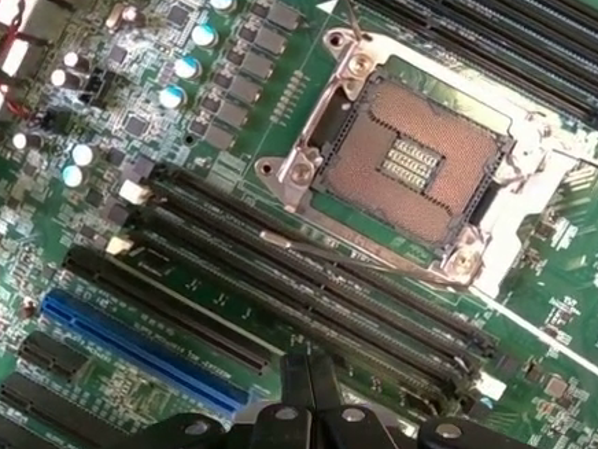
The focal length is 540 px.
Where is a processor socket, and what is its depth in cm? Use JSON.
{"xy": [406, 161], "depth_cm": 20.8}
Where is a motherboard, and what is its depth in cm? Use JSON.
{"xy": [436, 198], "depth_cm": 20.7}
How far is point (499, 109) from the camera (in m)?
0.205
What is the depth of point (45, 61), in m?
0.216
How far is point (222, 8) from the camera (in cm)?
20.3
